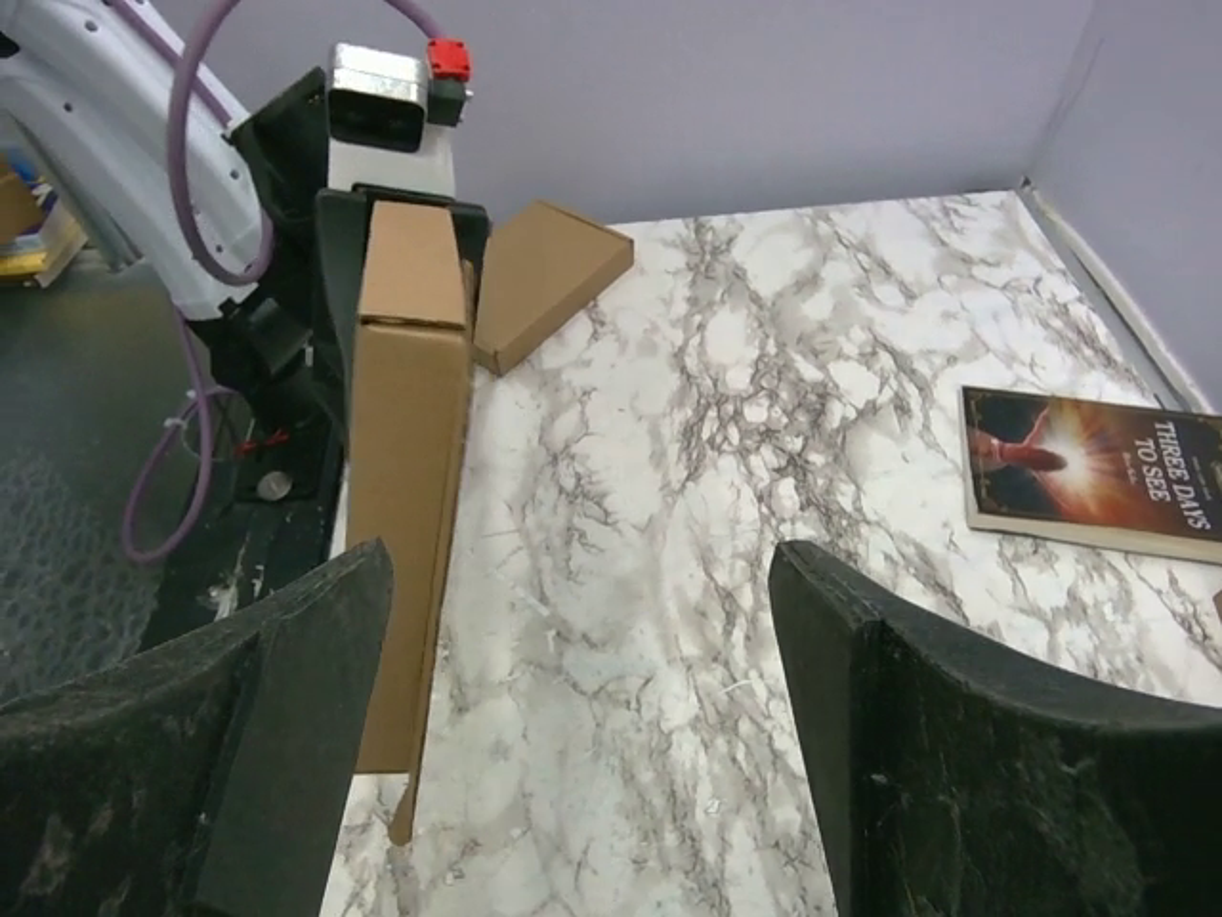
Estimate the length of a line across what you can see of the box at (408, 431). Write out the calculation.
Physical size ≈ 22.2 cm
Edge pixels: (387, 772), (422, 207)
Size in pixels = sqrt((422 - 387)^2 + (772 - 207)^2) = 566 px
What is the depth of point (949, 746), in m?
0.074
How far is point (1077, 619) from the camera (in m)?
0.526
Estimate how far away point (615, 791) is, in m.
0.475
